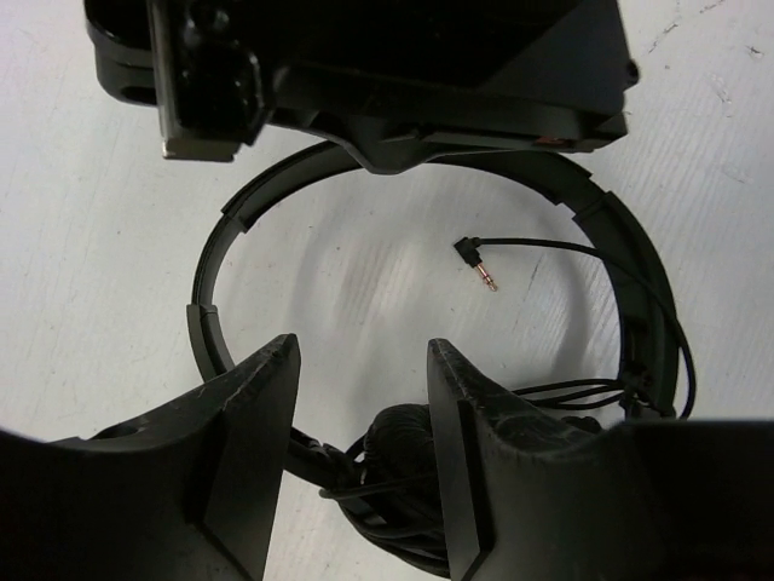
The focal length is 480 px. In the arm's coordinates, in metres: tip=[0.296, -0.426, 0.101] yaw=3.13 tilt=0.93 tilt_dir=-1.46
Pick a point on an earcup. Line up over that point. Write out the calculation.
Earcup: at (405, 465)
Spot straight below the gripper: (396, 335)
Error right in the picture ≈ 0.012 m
Error up in the picture ≈ -0.044 m
Picture right, in the arm's axes = (cos(yaw), sin(yaw)) = (cos(3.13), sin(3.13)) = (-1.000, 0.012)
Picture up, in the arm's axes = (-sin(yaw), cos(yaw)) = (-0.012, -1.000)
Move = error right * picture right + error up * picture up = 0.012 * (-1.000, 0.012) + (-0.044) * (-0.012, -1.000) = (-0.011, 0.044) m
Goal = tip + move = (0.296, -0.426) + (-0.011, 0.044) = (0.285, -0.382) m
Length of the move = sqrt((-0.011)^2 + 0.044^2) = 0.045 m
Lined up to begin with (within 0.02 m)? 0.045 >= 0.02, so no
